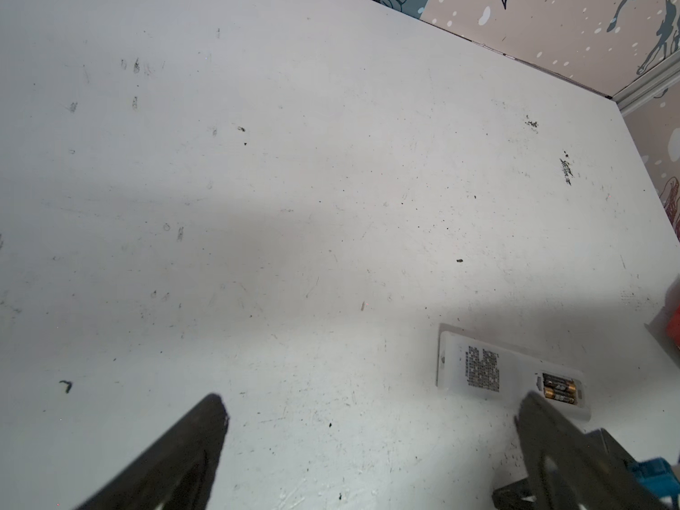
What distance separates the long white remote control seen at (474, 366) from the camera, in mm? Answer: 280 millimeters.
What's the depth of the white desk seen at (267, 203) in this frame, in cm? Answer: 27.3 centimeters.
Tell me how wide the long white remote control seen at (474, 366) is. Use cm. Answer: 4.6 centimeters.
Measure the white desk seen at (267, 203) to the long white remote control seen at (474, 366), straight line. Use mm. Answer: 234 millimeters.
